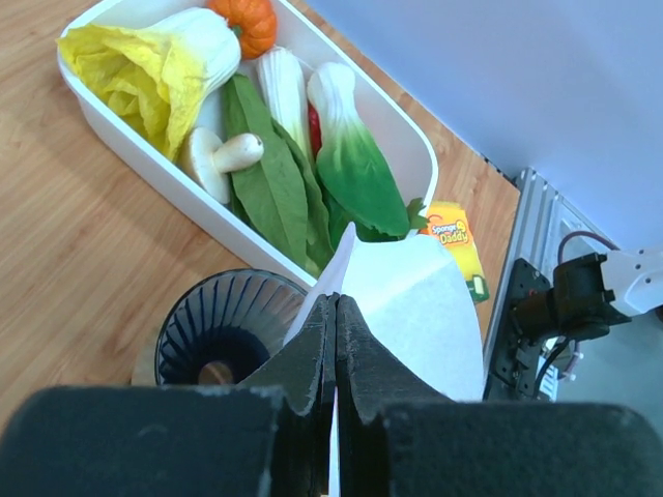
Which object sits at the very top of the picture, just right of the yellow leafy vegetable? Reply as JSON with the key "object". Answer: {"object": "orange pumpkin"}
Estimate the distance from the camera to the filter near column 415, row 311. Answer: I'd estimate 19.3cm.
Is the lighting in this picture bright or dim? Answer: Bright
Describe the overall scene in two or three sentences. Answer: A dark gripper is holding a thin white sheet above a wood-grain table, next to a dark ribbed cone-shaped holder. Behind it is a white bin of toy-like vegetables, including leafy greens and a mushroom. Part of some mechanical equipment with a metal rail is visible at the right.
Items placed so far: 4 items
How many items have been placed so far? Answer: 4 items
